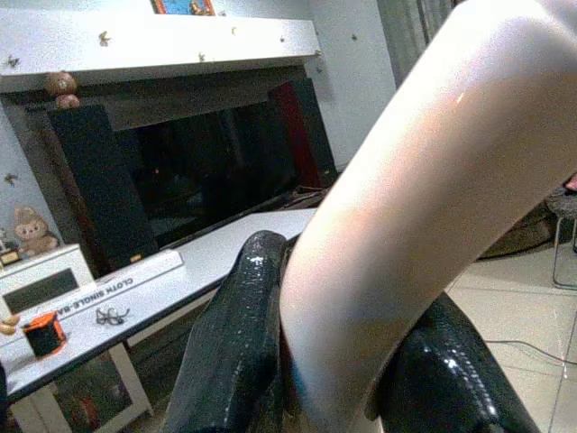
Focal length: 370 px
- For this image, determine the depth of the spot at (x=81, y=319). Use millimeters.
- Around 1036 millimeters.
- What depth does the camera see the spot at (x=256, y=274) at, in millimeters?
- Around 65 millimeters.
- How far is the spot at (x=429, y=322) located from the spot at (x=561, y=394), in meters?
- Around 1.296 meters.
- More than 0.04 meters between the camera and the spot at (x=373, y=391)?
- Yes.
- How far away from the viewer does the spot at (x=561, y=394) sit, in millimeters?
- Around 1011 millimeters.
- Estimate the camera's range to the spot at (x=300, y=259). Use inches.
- Around 2.5 inches.
